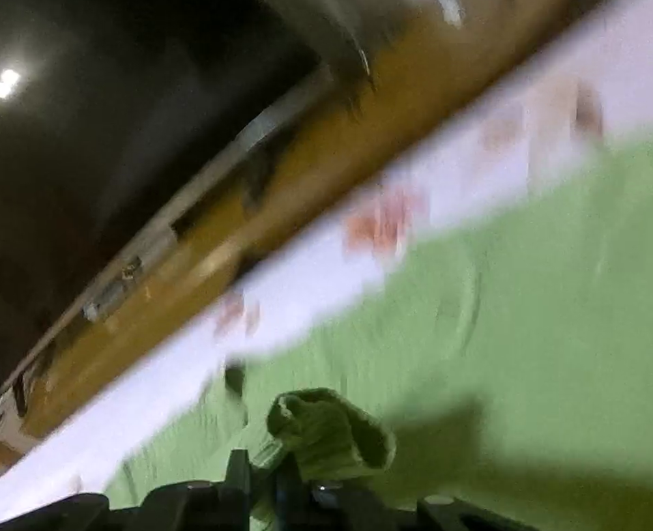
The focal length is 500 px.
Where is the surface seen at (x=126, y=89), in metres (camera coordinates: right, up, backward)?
(-0.305, 0.290, -0.733)

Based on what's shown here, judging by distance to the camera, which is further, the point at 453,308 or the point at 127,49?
the point at 127,49

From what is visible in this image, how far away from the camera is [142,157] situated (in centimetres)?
80.7

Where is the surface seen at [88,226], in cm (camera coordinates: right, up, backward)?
(-43.4, 8.2, -86.8)

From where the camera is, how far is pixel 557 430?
16.9 centimetres

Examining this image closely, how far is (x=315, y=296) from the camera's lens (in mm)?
342

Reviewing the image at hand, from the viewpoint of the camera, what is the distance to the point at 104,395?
18.89 inches

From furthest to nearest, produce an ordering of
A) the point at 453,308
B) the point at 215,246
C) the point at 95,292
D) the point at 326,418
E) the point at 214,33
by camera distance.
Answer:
the point at 95,292 → the point at 215,246 → the point at 214,33 → the point at 453,308 → the point at 326,418

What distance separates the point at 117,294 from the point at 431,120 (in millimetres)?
699

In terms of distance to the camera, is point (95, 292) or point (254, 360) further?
point (95, 292)

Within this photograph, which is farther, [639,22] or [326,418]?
[639,22]

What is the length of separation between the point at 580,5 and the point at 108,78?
737 mm

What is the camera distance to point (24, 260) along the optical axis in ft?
2.90

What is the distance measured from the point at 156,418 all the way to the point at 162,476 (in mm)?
70

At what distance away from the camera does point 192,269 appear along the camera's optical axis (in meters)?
0.81

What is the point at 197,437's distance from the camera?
315 mm

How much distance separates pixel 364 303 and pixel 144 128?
0.63 m

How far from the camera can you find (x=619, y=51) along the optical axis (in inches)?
11.38

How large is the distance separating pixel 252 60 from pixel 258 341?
0.54 meters

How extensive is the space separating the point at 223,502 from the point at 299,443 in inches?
1.89

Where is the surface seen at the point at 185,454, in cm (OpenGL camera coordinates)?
(-9.3, -12.5, -31.3)

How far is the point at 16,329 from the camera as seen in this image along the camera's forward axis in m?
0.99

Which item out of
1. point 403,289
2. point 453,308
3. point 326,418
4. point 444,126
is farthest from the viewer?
point 444,126
